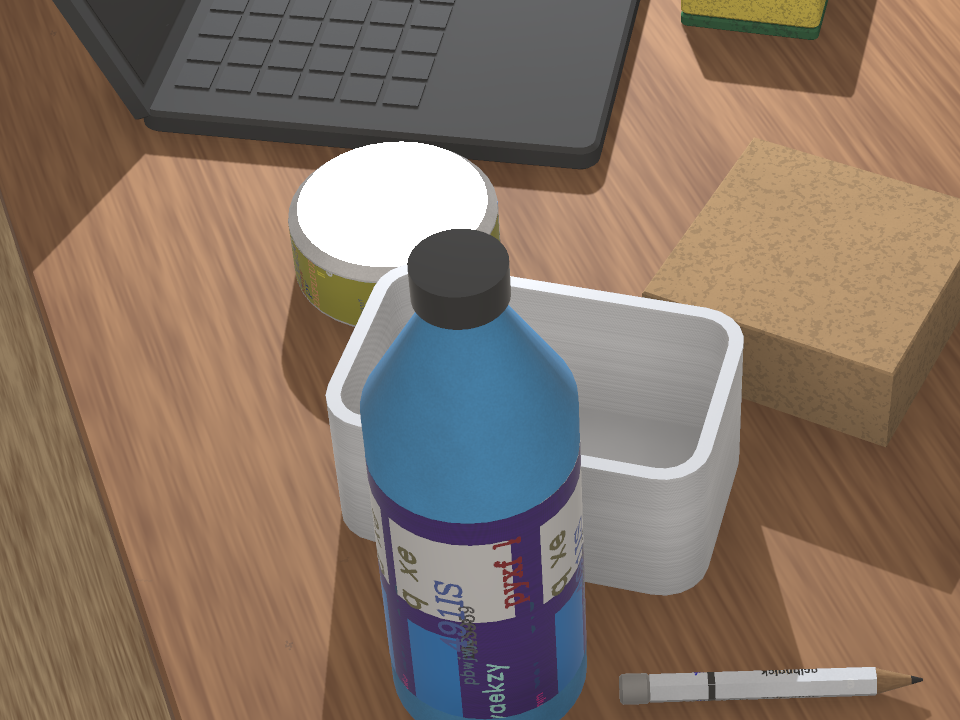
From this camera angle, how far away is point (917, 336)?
87.7 cm

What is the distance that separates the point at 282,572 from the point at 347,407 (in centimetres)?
6.6

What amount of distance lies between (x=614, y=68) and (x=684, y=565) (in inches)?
11.43

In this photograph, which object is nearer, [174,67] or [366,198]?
[366,198]

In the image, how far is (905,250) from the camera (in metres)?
0.909

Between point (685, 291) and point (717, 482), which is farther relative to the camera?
point (685, 291)

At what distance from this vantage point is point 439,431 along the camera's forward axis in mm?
705

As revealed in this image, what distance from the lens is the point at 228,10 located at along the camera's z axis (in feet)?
3.567

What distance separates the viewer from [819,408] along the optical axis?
0.893m

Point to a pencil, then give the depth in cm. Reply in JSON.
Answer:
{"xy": [759, 684], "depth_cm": 80.2}

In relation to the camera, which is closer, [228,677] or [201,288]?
[228,677]

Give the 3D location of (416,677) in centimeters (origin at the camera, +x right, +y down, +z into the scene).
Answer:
(-2.1, 10.6, 79.0)

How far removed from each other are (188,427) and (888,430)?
0.268m

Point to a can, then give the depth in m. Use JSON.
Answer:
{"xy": [379, 217], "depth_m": 0.945}

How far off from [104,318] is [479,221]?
159mm

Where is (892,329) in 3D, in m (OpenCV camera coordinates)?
(0.153, -0.011, 0.878)

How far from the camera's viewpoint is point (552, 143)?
39.71 inches

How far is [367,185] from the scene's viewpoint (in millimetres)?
959

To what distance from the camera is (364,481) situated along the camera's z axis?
84.7 centimetres
